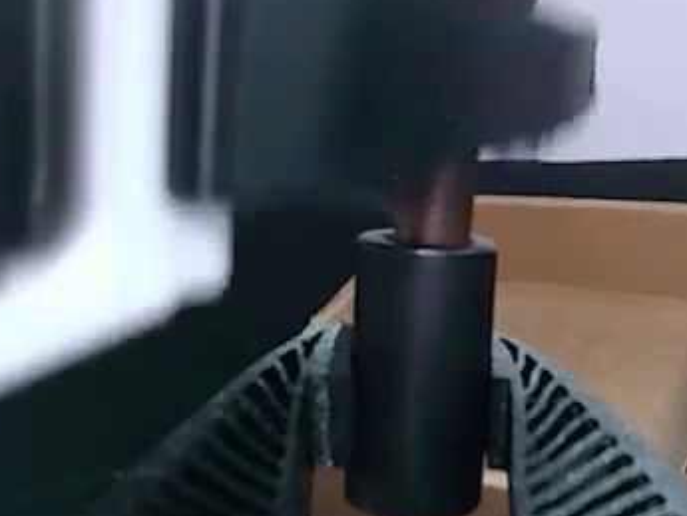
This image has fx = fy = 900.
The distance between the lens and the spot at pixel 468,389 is 120 millimeters.
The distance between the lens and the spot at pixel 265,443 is 108 millimeters.
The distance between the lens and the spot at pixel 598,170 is 540 millimeters.
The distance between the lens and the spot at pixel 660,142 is 525 millimeters.
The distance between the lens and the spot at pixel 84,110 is 72 millimeters.
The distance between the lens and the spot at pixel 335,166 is 90 millimeters.
